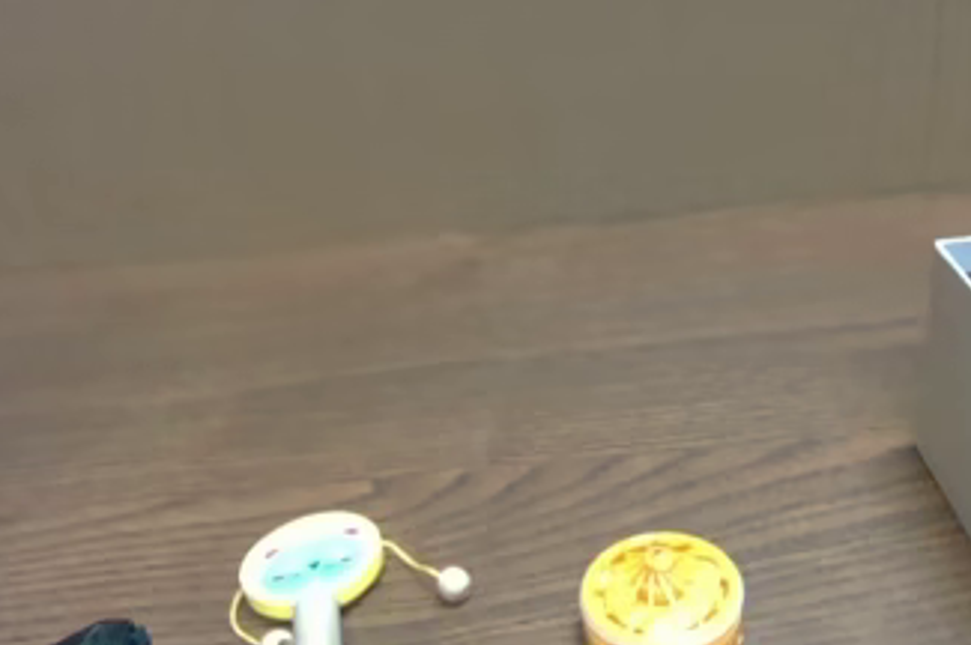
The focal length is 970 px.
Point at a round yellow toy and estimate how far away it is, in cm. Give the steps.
Location: (661, 595)
Endpoints: (584, 616), (739, 616)
Span in the image = 739 - 584 = 155 px
Physical span: about 4.8 cm
Distance from the camera = focal length * physical span / span in the image = 970 * 4.8 / 155 = 30.0 cm
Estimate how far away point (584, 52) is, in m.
0.57
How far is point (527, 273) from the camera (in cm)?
56.3
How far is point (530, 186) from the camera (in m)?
0.61
